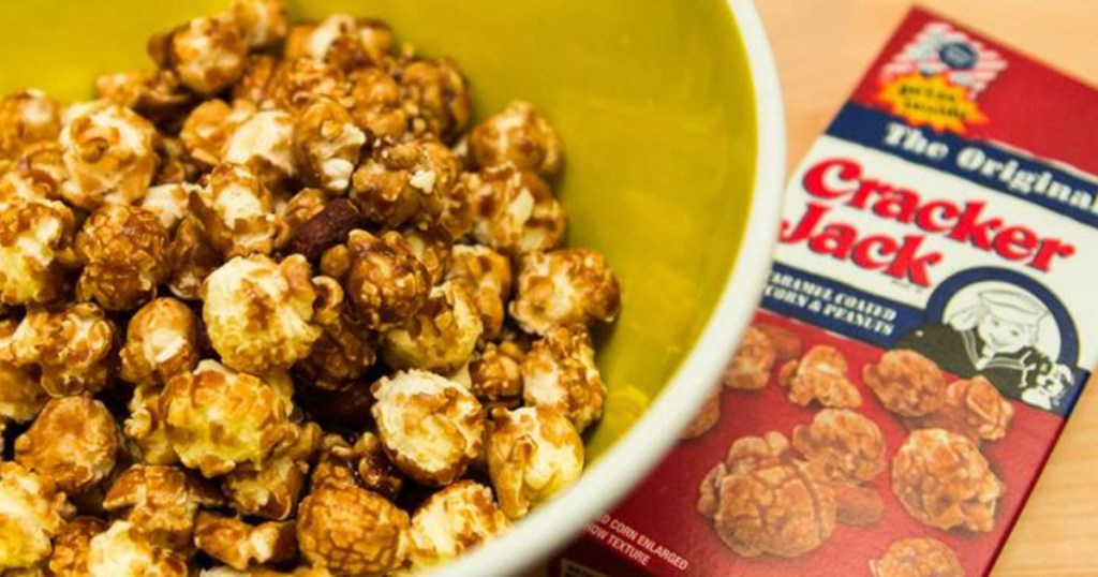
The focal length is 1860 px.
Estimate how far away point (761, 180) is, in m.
0.34
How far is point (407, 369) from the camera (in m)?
0.36
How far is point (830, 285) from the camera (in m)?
0.43
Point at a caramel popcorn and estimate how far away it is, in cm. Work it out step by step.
Location: (224, 418)
Edges: (163, 408), (296, 431)
Apparent span = √((296 - 163)² + (431 - 408)²) = 135 px
Physical span ≈ 2.5 cm
Depth = focal length × physical span / apparent span = 1860 × 2.5 / 135 = 34.4 cm
